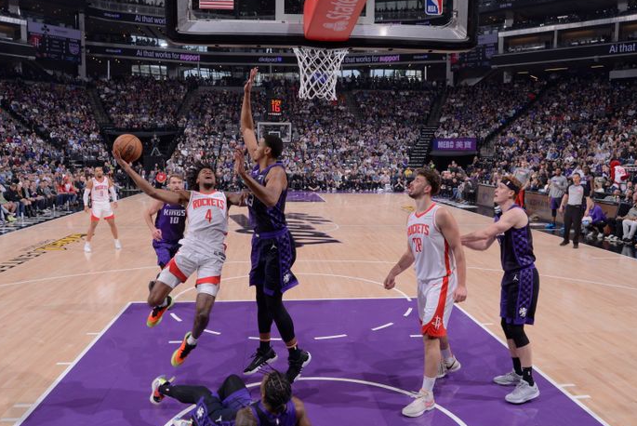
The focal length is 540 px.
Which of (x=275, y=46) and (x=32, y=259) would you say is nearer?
(x=275, y=46)

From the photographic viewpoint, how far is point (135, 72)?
42399 mm

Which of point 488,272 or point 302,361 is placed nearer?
point 302,361

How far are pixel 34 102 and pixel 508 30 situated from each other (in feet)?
93.3

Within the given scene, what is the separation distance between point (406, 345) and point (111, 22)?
37637 millimetres

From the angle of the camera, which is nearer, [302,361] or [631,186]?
[302,361]

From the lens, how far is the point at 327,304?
7325 millimetres

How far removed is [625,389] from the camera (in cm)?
469

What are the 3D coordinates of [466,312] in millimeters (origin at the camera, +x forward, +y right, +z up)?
(6936, 1899, -1284)

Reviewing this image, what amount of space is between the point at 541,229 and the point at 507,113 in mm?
19808

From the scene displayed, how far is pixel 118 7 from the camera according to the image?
3605cm

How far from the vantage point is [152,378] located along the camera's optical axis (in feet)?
15.7

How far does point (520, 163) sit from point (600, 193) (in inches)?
348

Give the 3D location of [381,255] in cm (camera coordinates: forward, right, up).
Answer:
(1108, 130, -87)

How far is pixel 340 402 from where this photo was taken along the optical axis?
14.4ft

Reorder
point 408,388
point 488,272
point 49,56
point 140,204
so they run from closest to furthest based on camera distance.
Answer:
point 408,388
point 488,272
point 140,204
point 49,56

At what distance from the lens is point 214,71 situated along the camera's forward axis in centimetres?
4362

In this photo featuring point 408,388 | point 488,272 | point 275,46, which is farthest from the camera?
point 488,272

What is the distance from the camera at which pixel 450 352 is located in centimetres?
500

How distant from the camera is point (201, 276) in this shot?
15.8ft

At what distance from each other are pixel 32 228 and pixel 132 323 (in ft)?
31.3

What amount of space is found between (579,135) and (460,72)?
13.3 m

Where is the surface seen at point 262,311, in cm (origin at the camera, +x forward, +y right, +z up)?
(492, -51, -89)
